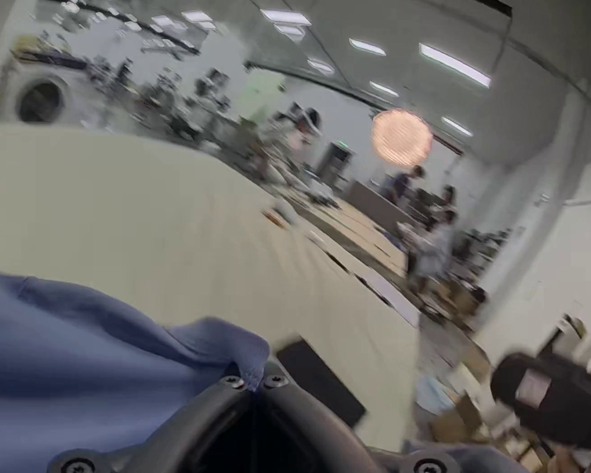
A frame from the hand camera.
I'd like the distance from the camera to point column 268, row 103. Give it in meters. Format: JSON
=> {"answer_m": 4.97}
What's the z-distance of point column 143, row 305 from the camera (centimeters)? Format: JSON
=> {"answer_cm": 24}
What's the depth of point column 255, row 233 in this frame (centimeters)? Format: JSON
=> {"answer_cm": 58}
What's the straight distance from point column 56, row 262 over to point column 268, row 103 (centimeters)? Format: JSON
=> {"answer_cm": 556}
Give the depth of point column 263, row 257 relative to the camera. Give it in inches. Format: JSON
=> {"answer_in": 19}
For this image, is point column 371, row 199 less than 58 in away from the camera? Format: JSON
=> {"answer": false}
